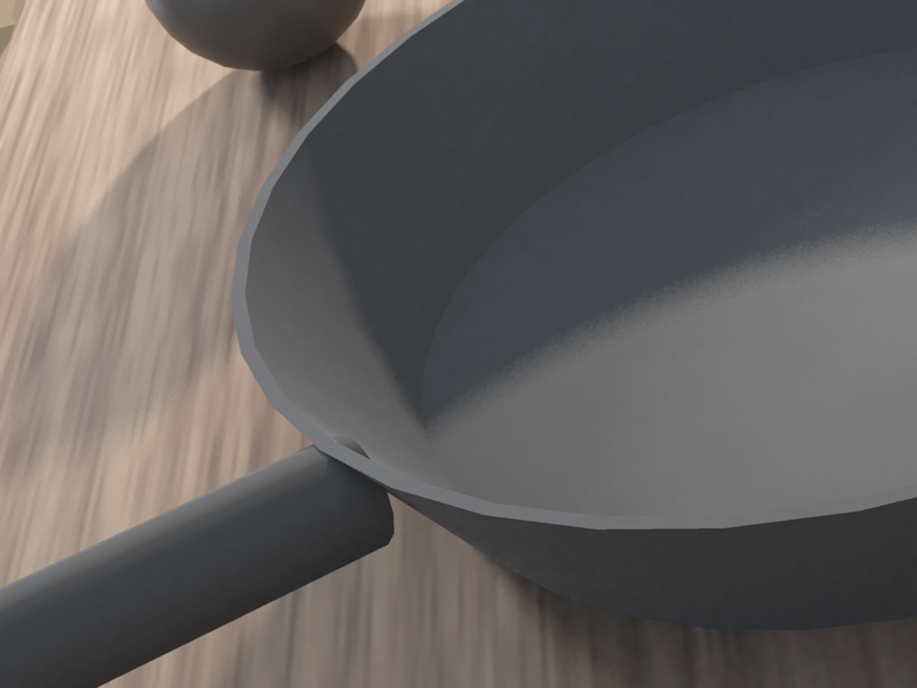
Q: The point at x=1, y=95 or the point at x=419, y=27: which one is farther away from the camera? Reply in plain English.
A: Of the pair the point at x=1, y=95 and the point at x=419, y=27, the one farther out is the point at x=1, y=95.
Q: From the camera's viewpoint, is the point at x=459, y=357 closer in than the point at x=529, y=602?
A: No
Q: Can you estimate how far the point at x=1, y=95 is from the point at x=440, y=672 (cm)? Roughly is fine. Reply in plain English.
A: A string stretched from the point at x=440, y=672 to the point at x=1, y=95 would measure 33 cm.
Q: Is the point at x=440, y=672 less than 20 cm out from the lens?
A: No
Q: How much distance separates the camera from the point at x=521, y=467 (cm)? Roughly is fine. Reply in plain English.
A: The distance between the lens and the point at x=521, y=467 is 45 cm.
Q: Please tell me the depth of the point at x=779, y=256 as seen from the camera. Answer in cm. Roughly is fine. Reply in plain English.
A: From the lens, the point at x=779, y=256 is about 48 cm away.
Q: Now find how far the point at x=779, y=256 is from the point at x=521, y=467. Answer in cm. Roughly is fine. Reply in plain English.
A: From the point at x=521, y=467 to the point at x=779, y=256 it is 8 cm.
